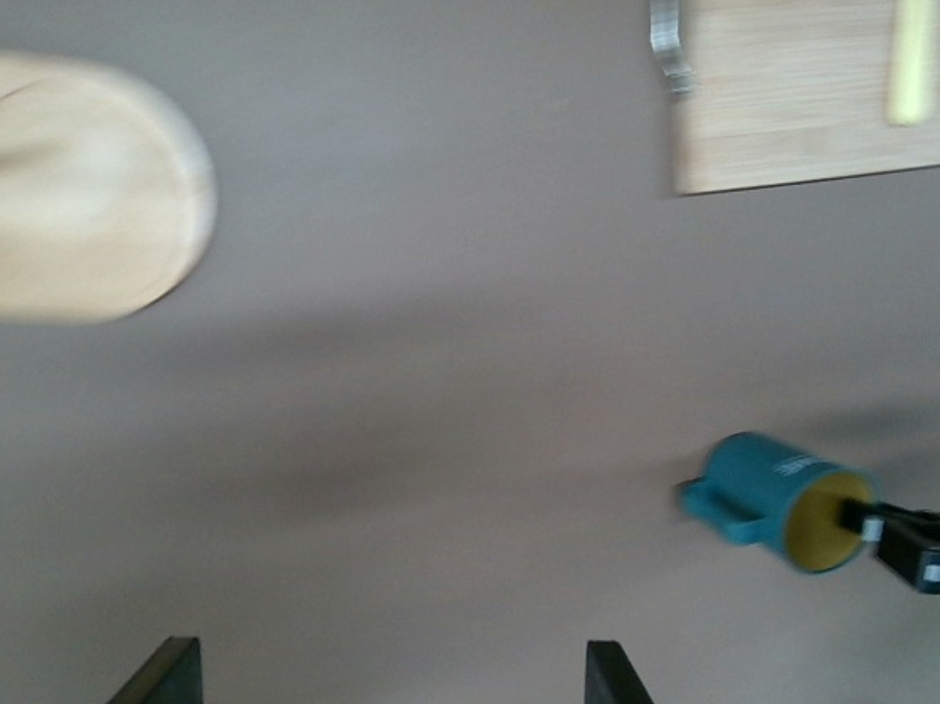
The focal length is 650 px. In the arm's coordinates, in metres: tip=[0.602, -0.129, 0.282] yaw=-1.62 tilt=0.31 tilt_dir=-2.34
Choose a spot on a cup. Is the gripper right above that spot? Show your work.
Cup: pixel (771, 493)
Spot straight below the gripper: (320, 381)
Error right in the picture: about 0.298 m
Error up in the picture: about -0.083 m
Picture right, in the arm's axes = (cos(yaw), sin(yaw)) = (cos(-1.62), sin(-1.62)) = (-0.049, -0.999)
Picture up, in the arm's axes = (-sin(yaw), cos(yaw)) = (0.999, -0.049)
Move = error right * picture right + error up * picture up = 0.298 * (-0.049, -0.999) + (-0.083) * (0.999, -0.049) = (-0.098, -0.294) m
New position = tip + move = (0.602, -0.129) + (-0.098, -0.294) = (0.504, -0.423) m
Distance to move = sqrt((-0.098)^2 + (-0.294)^2) = 0.310 m
Lined up (within 0.02 m)? 0.310 >= 0.02, so no
